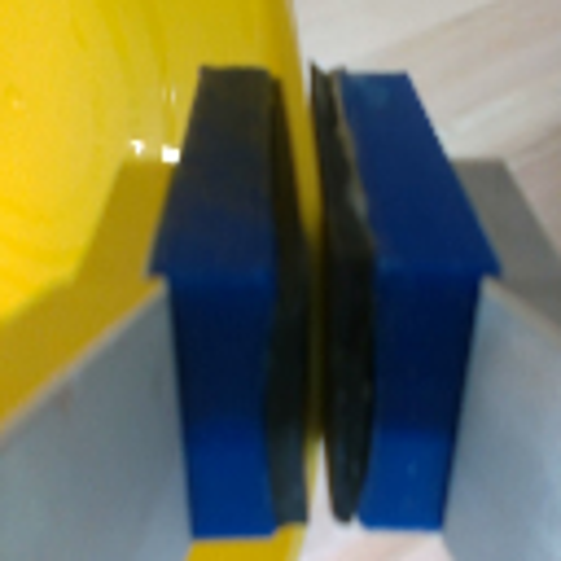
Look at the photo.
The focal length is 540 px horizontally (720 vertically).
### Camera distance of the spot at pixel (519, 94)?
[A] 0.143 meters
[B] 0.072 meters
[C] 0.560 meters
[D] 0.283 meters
D

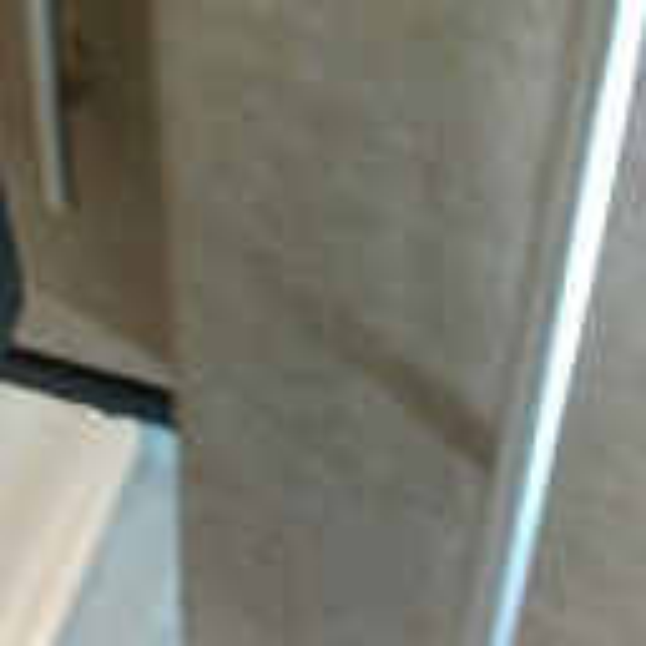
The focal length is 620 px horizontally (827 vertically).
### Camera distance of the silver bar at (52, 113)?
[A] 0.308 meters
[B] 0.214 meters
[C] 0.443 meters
A

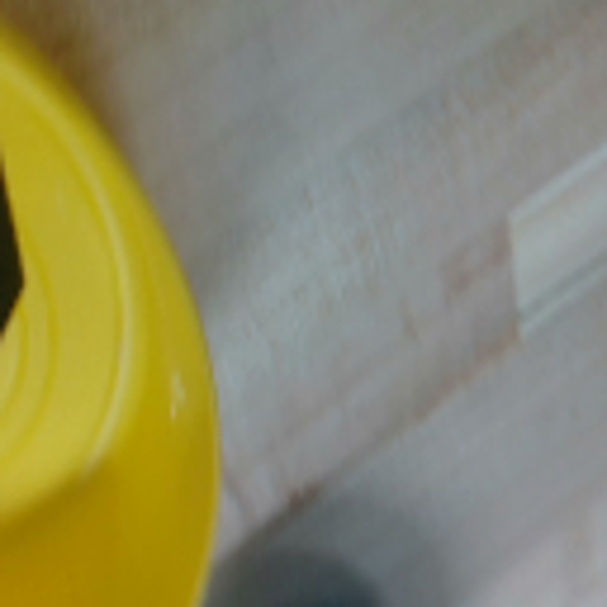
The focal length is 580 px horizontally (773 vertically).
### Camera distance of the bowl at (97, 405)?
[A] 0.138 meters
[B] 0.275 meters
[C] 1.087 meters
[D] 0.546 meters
A

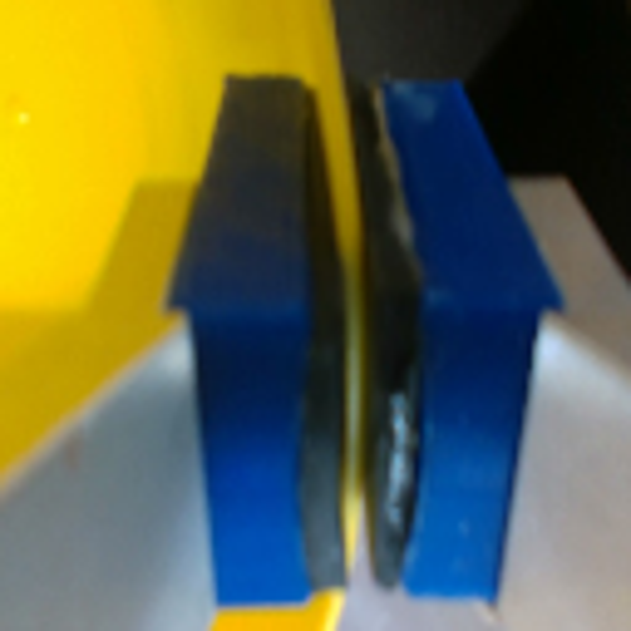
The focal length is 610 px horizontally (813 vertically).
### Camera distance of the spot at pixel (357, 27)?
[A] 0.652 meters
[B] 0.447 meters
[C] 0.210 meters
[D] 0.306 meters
B

